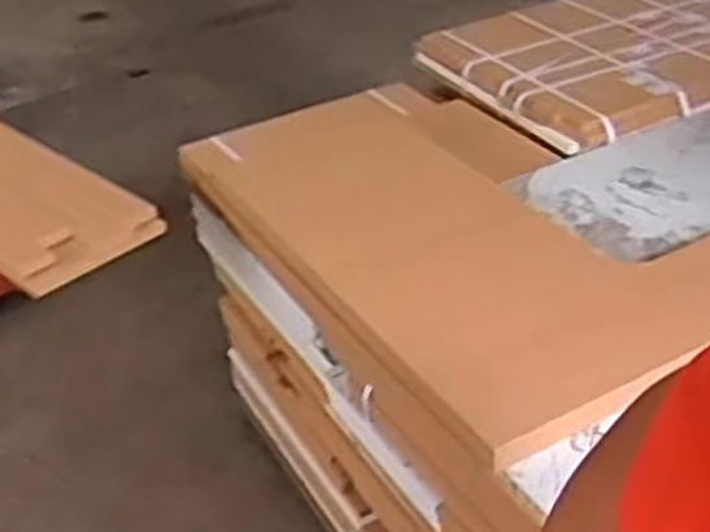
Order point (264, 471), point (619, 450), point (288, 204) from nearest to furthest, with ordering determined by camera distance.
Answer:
point (619, 450), point (288, 204), point (264, 471)

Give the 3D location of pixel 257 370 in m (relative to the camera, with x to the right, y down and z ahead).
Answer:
(-0.188, 0.203, 1.929)

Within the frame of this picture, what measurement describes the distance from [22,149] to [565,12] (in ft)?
3.611

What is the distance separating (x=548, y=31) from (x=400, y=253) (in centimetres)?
82.9

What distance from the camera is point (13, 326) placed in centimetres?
236.8

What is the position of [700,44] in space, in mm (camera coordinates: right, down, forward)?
(675, -433, 1906)

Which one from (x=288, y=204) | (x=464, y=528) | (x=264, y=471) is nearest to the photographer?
(x=464, y=528)

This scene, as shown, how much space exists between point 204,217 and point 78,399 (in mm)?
716

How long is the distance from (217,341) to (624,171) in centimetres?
111.8

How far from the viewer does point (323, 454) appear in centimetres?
174.1

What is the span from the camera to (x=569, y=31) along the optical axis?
1.976 metres

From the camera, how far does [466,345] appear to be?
1.269m

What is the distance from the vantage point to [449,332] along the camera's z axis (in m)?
1.275

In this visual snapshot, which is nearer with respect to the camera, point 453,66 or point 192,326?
point 453,66

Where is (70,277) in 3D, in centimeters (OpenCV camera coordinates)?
(-40.4, 1.6, 142.9)

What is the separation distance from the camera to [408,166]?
5.210ft

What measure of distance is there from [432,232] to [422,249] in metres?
0.052

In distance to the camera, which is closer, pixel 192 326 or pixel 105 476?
pixel 105 476

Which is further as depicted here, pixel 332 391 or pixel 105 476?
pixel 105 476

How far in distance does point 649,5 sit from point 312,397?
1.096 metres

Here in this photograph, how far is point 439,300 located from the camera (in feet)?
4.254

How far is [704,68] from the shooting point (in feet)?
5.992

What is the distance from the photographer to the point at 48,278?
4.704ft
